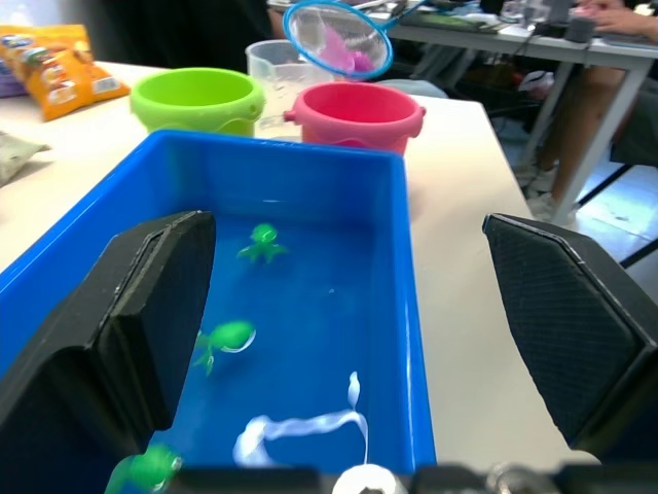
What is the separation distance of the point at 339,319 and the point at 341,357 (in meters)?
0.029

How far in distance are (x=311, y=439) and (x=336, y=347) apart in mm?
57

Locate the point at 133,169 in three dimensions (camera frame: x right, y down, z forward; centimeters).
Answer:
(-13.1, -5.2, 27.2)

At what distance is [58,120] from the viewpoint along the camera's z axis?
0.505m

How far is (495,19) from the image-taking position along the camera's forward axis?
1132 mm

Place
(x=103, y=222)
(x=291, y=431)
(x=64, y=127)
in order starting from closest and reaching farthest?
(x=291, y=431)
(x=103, y=222)
(x=64, y=127)

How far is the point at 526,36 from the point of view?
3.329 feet

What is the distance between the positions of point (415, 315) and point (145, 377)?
0.136 metres

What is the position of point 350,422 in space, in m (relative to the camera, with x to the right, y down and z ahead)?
(0.011, 0.087, 0.198)

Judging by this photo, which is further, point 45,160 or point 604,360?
point 45,160

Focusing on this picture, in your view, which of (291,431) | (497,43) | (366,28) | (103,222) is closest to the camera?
(291,431)

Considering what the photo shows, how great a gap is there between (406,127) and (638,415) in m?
0.299

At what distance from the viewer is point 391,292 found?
0.204 m

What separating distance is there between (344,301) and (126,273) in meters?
0.210

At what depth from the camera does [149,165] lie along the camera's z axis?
29.1 centimetres

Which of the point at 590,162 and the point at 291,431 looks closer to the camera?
the point at 291,431

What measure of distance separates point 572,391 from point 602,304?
0.017 metres

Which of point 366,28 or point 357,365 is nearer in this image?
point 357,365

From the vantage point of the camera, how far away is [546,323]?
74mm

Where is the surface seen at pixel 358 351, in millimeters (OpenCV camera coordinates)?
(18, 61, 233)

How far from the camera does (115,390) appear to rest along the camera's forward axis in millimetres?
58

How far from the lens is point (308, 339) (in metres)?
0.239

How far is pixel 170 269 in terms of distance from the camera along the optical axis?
2.62 inches
